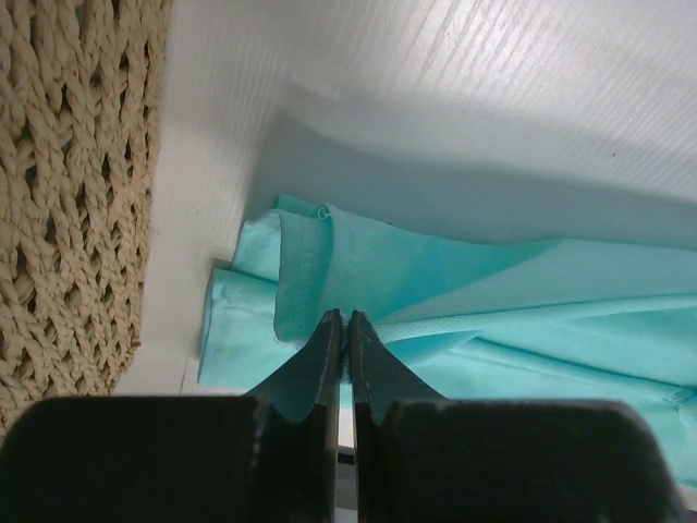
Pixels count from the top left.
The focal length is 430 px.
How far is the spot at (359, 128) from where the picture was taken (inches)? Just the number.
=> 7.5
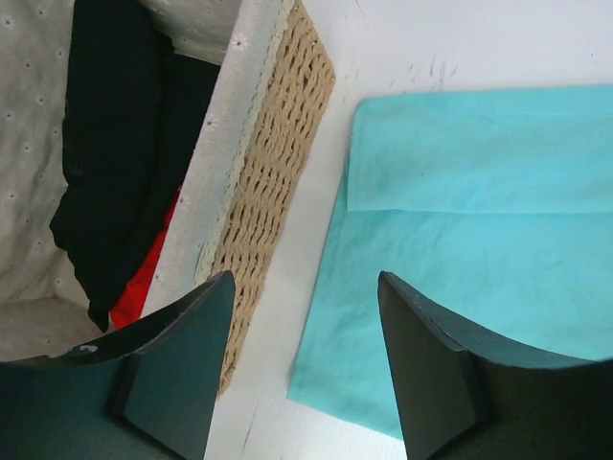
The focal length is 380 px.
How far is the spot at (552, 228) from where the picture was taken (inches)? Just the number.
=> 13.0
